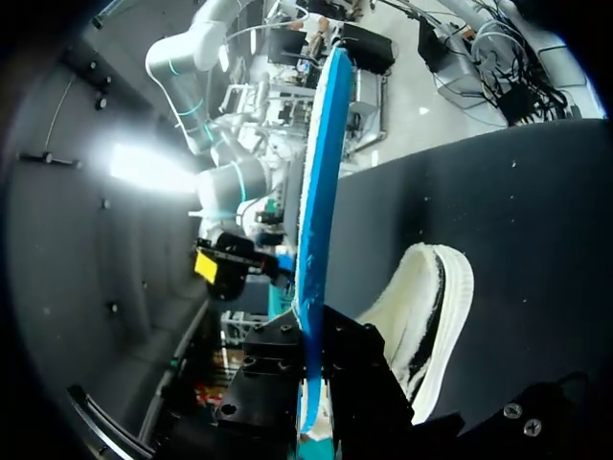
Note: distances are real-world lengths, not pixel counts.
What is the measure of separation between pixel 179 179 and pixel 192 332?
2.996 metres

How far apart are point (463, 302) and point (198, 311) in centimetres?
512.1

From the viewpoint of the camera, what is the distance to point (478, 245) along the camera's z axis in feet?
0.474

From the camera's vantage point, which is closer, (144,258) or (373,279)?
(373,279)

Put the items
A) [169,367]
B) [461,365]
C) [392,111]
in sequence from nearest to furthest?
[461,365]
[392,111]
[169,367]

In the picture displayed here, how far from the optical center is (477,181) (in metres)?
0.145

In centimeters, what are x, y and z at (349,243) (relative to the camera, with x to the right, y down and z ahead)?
(8.6, 1.9, 46.0)

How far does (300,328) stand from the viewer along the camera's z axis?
8.3cm

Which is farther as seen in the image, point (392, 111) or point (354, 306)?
point (392, 111)

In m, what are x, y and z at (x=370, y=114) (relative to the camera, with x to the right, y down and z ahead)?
(0.579, -1.200, 1.693)

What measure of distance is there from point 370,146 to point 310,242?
2.087m

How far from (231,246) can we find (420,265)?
25.8 centimetres

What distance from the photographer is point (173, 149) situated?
2.563m

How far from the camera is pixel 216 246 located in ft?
0.903

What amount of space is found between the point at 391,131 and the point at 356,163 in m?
0.720

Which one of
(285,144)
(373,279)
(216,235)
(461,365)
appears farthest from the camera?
(285,144)

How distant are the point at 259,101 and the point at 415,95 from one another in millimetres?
1289

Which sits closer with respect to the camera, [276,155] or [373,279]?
[373,279]

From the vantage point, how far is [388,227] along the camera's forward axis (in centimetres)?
30.8

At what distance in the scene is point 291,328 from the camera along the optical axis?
84 millimetres

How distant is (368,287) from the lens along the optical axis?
352mm

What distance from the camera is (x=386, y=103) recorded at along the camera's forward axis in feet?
4.944

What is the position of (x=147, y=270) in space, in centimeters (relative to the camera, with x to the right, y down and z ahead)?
(-258.6, 55.3, 236.1)
